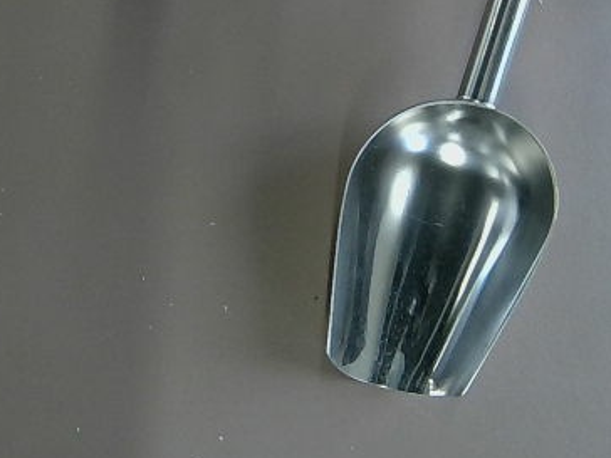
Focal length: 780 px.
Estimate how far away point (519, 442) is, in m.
0.390
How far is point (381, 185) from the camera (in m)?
0.367
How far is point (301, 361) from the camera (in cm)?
38.8
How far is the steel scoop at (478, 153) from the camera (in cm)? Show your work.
True size: about 8.0 cm
Edges: (394, 117), (556, 187)
Size in the image = sqrt((556 - 394)^2 + (187 - 117)^2) = 176 px
Distance = focal length * true size / size in the image = 780 * 8.0 / 176 = 35.5 cm
